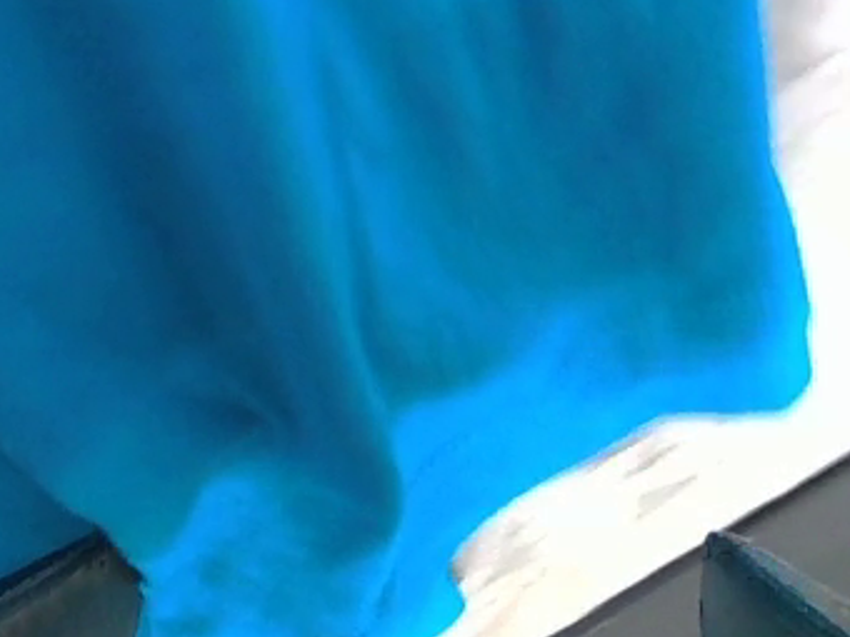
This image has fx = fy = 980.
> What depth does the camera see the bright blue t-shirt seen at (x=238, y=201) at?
about 11.5 cm
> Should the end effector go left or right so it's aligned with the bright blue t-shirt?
left
